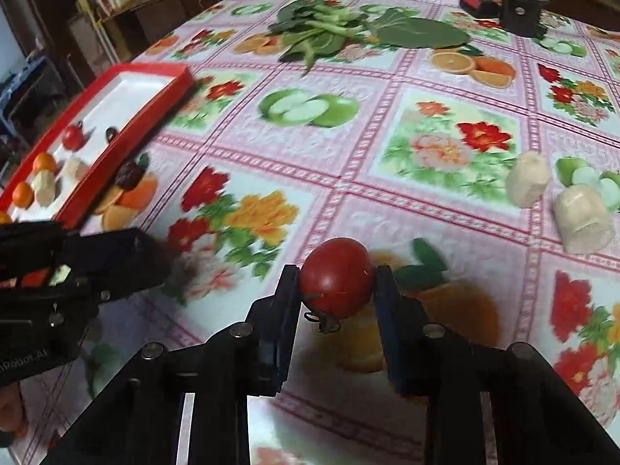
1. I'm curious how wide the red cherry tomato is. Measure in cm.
3.0 centimeters
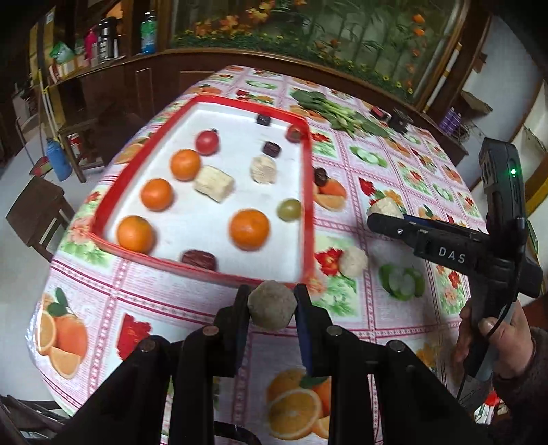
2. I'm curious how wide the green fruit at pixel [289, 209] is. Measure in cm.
2.6 centimeters
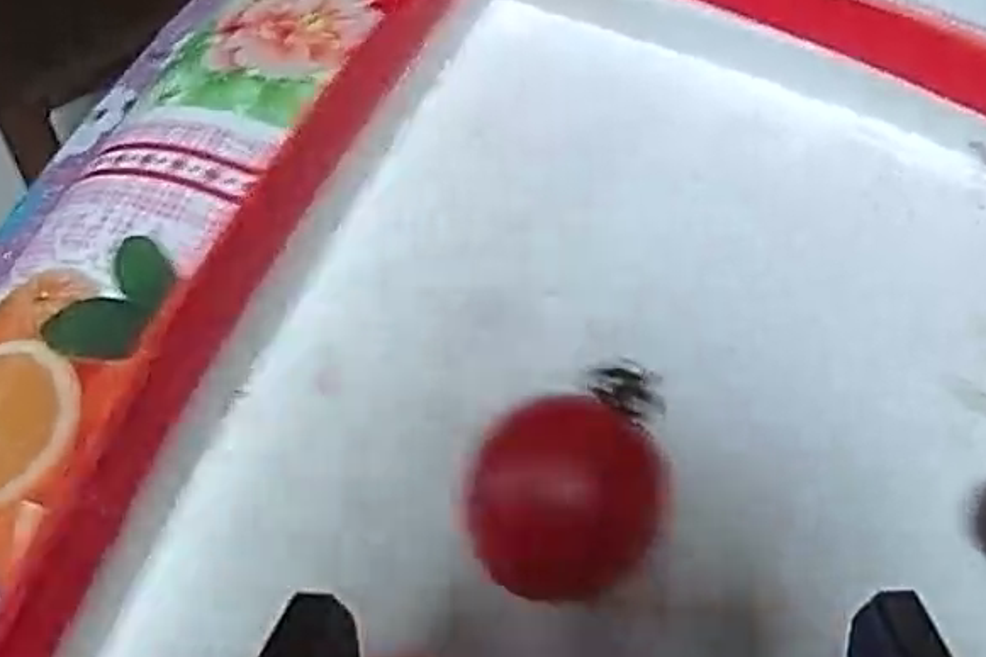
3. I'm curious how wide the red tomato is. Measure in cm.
3.1 centimeters
